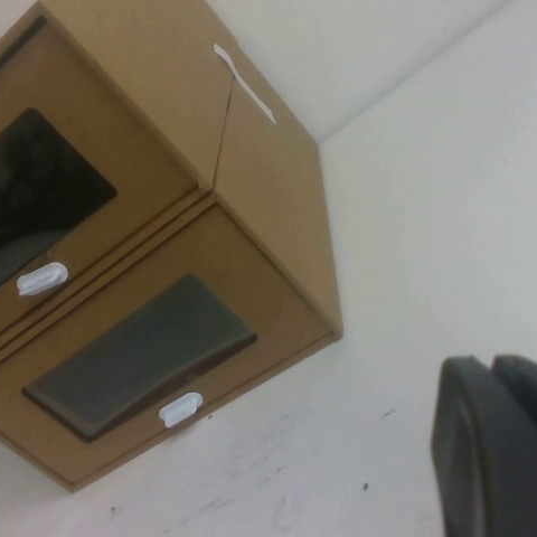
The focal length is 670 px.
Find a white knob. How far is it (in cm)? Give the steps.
Pixel: (52, 274)
Edge pixels: (19, 289), (66, 268)
Apparent size = √((66 - 19)² + (289 - 268)²) = 51 px
Actual size ≈ 3.6 cm
Distance from the camera = focal length × actual size / apparent size = 670 × 3.6 / 51 = 47.3 cm
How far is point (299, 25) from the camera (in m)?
0.684
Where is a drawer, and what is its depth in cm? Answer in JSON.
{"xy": [201, 318], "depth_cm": 47.1}
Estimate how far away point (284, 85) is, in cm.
71.8
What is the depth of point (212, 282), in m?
0.453
